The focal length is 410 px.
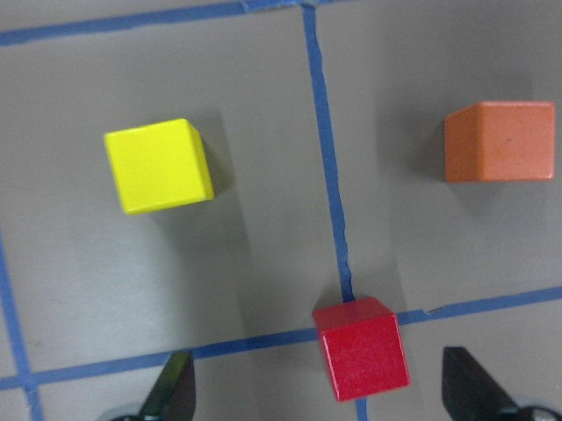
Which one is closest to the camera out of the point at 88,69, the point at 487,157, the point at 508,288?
the point at 487,157

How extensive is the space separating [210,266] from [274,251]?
0.048 m

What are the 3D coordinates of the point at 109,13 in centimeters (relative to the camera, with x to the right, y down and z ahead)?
(-12.1, -13.8, 28.2)

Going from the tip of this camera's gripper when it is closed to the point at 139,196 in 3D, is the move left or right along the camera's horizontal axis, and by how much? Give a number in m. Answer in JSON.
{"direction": "left", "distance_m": 0.098}

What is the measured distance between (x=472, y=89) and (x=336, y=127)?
0.105m

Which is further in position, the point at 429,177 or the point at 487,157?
the point at 429,177

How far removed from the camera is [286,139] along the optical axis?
0.293 m

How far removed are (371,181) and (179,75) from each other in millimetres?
156

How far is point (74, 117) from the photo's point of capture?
0.285 m

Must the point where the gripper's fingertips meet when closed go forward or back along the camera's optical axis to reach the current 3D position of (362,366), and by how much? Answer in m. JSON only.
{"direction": "forward", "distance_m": 0.096}

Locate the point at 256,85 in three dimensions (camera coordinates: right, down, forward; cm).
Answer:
(-1.9, -9.0, 29.0)

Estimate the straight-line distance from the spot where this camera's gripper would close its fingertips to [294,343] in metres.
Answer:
0.148

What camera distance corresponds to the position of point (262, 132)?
0.957ft

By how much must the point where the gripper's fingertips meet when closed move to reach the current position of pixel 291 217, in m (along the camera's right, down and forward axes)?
(-0.007, -0.053, 0.137)

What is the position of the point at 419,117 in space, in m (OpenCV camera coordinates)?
(0.099, -0.069, 0.298)

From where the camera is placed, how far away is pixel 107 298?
29.3 cm

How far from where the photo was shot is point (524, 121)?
0.828ft

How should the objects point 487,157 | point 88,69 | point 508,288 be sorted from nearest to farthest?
1. point 487,157
2. point 88,69
3. point 508,288

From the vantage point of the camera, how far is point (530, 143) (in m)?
0.253

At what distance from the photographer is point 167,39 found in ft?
0.934

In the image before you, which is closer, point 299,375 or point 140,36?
point 140,36

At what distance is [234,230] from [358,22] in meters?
0.174

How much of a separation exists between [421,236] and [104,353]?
0.247m

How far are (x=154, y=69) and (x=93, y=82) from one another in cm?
4.3

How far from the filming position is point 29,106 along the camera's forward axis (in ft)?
0.927

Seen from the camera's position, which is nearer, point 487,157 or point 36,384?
point 487,157

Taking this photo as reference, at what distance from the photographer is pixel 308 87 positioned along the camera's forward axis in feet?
0.959
